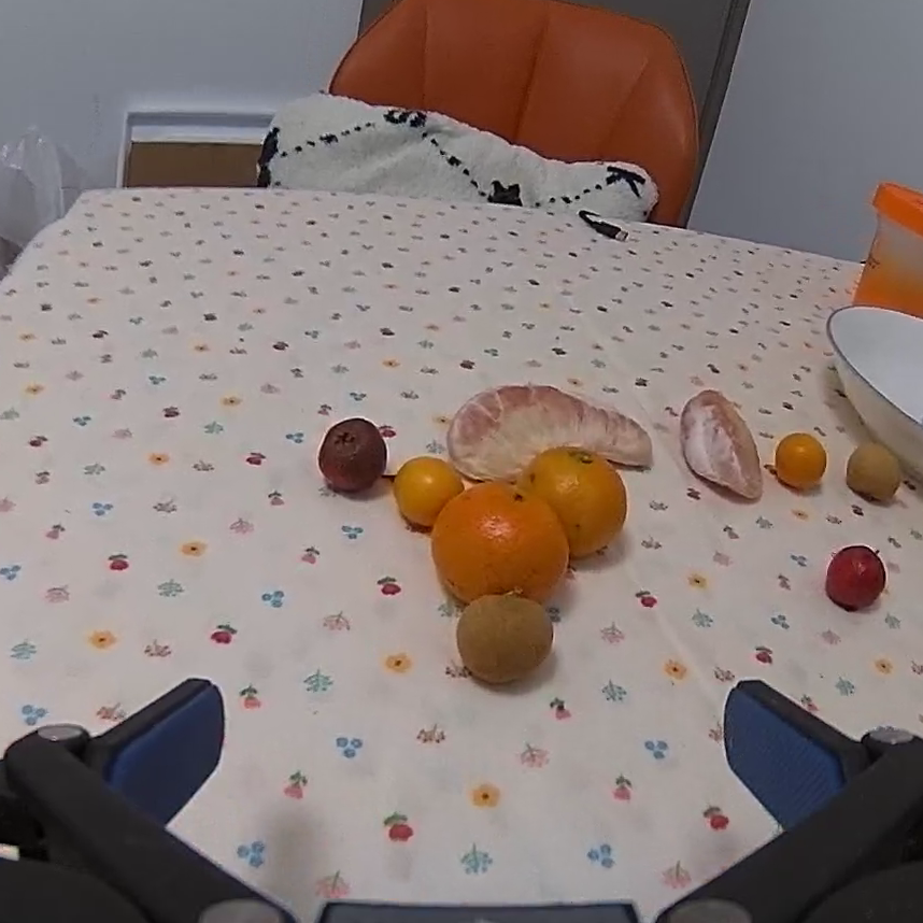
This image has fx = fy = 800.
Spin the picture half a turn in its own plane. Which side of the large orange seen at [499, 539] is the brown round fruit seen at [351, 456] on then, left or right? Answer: Right
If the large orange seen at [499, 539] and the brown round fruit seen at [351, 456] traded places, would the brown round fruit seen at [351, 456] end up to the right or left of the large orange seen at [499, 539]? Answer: Right
